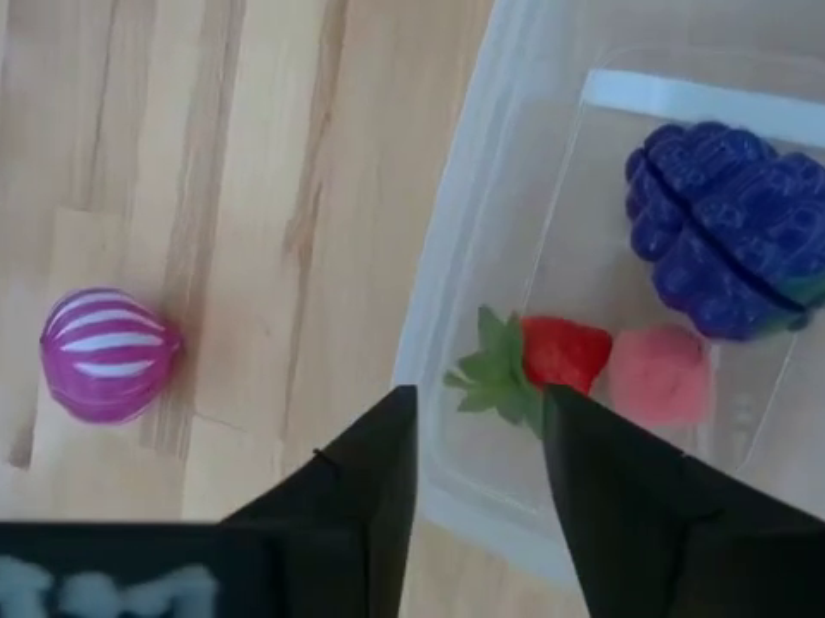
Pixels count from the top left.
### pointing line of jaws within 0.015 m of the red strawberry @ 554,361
no

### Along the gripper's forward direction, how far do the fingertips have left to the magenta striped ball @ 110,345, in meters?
~0.087 m

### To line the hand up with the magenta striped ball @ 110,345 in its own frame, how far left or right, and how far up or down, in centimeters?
left: 12.4 cm, down: 2.6 cm

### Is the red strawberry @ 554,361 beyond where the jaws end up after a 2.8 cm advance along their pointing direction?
yes

